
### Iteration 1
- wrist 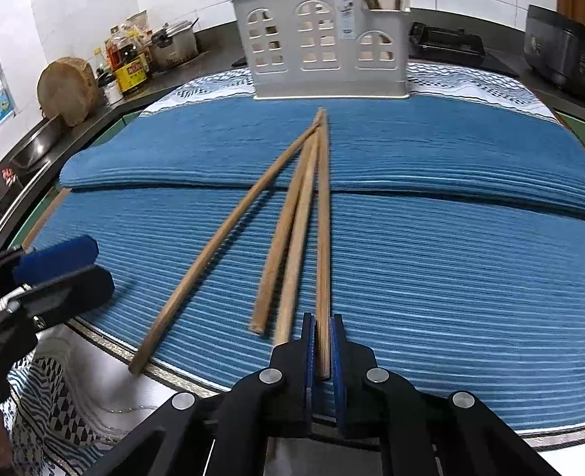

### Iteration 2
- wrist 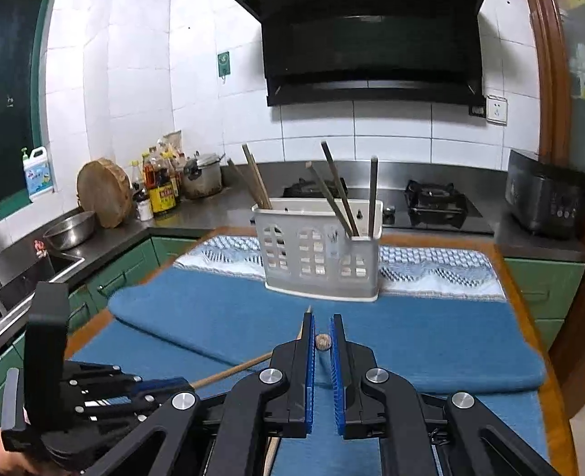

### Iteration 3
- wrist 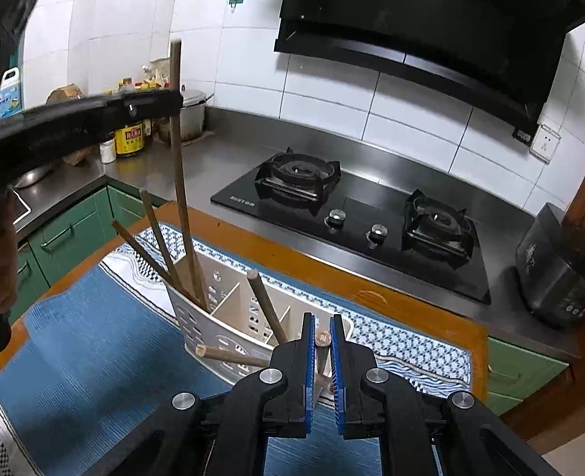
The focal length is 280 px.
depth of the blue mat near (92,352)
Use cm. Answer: Approximately 30.5 cm.
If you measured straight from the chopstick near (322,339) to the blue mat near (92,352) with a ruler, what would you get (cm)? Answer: It's about 38.0 cm.
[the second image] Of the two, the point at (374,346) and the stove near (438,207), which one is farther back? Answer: That would be the stove near (438,207).
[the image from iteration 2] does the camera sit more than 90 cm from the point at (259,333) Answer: no
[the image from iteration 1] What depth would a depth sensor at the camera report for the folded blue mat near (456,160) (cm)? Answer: It's about 17.8 cm away.
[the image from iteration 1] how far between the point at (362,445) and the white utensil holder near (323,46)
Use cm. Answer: Roughly 33.1 cm.
